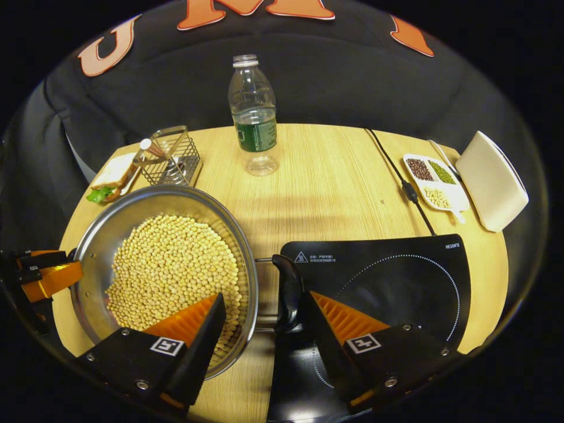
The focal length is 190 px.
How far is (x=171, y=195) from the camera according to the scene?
0.647 feet

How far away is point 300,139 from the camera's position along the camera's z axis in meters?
0.396

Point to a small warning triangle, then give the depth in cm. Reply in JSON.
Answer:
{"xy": [300, 257], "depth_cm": 20.0}

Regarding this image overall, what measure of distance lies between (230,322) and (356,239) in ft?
0.650

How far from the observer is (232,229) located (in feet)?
0.566

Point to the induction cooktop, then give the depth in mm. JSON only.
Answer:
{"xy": [384, 276], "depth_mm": 186}

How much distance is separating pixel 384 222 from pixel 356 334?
0.739 feet

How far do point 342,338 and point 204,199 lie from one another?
0.189 m

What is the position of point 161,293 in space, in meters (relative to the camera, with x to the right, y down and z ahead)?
(-0.140, 0.111, 0.170)

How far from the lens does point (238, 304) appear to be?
0.548 feet

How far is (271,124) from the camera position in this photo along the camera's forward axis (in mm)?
238

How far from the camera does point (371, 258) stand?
0.200 m

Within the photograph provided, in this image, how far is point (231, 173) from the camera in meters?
0.327

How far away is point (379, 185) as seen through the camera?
1.032 ft

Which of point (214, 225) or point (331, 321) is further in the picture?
point (214, 225)

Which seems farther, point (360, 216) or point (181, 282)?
point (360, 216)

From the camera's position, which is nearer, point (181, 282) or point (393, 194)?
point (181, 282)

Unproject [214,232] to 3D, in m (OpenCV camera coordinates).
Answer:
(-0.082, 0.029, 0.215)

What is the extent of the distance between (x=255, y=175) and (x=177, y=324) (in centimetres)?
27.8
